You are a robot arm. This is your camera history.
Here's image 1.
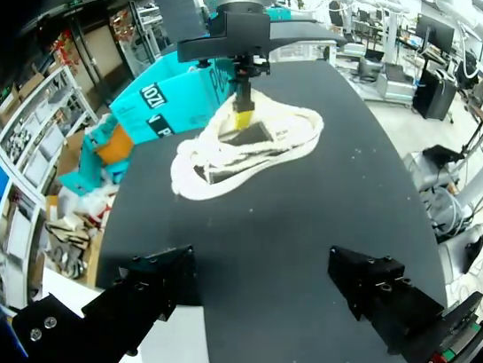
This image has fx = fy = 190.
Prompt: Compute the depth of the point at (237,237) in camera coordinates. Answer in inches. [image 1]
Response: approximately 11.1 inches

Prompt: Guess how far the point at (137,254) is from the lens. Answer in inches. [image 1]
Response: approximately 11.9 inches

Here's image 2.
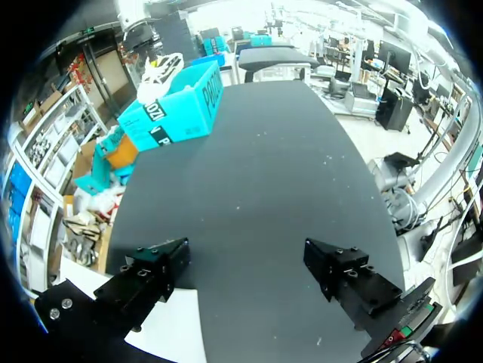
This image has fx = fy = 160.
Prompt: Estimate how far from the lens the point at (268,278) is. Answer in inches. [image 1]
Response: approximately 9.3 inches

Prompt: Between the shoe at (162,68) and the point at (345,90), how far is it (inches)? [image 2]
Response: approximately 95.2 inches

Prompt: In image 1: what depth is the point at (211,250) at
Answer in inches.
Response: approximately 11.0 inches

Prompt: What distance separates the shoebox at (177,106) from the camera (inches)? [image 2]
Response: approximately 14.1 inches

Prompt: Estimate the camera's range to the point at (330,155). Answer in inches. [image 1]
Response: approximately 13.1 inches

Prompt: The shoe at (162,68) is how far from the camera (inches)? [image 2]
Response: approximately 13.3 inches

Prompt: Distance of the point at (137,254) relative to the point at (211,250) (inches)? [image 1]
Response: approximately 6.4 inches

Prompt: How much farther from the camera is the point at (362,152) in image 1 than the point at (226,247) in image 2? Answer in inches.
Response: 2.1 inches

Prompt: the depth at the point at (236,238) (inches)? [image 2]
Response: approximately 10.7 inches

